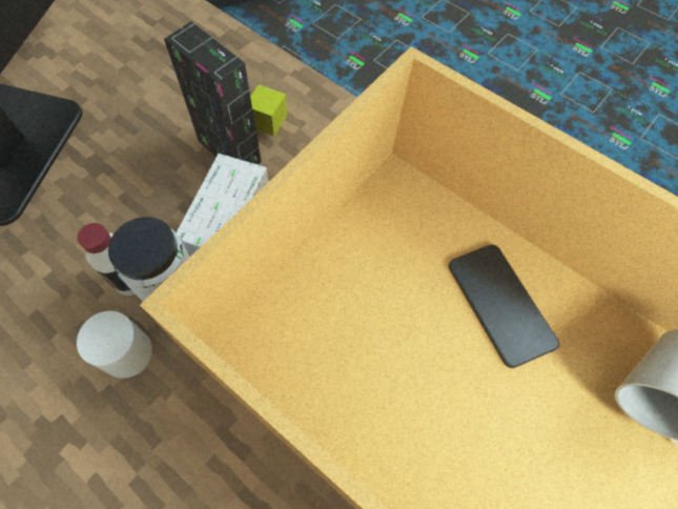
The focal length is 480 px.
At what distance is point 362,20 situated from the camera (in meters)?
2.165

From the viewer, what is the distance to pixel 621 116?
197.8 centimetres

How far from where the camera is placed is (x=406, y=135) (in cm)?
64.5

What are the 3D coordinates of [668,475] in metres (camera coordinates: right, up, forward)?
(0.346, -0.234, 0.523)

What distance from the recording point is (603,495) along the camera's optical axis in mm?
511

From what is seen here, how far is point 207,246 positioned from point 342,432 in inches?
10.02

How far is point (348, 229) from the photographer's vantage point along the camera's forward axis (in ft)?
2.086

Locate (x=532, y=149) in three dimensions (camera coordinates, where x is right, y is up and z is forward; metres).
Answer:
(0.205, 0.111, 0.529)

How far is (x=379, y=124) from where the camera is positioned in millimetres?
583

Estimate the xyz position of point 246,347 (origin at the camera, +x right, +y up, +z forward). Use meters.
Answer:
(-0.110, -0.110, 0.561)

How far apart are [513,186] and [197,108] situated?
400 millimetres

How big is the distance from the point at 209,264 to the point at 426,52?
193.1 centimetres

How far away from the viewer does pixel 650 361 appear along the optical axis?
1.629 feet

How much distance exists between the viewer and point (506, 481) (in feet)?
1.681

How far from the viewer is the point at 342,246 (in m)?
0.624

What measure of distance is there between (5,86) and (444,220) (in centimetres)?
67.9

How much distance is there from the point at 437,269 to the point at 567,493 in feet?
0.909
